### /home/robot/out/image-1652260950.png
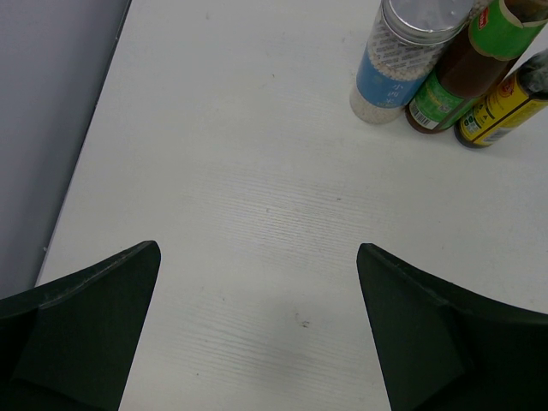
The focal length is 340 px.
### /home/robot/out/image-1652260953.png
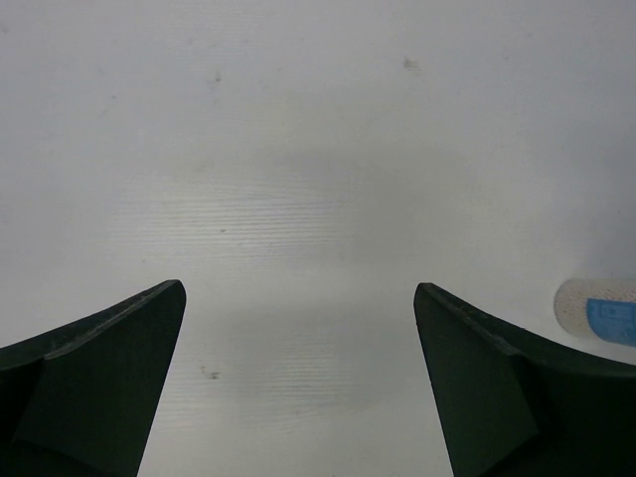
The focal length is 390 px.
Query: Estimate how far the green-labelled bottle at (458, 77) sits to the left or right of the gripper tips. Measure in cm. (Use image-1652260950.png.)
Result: Right 15.1cm
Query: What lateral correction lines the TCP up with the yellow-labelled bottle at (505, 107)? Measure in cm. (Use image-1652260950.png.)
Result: Right 19.7cm
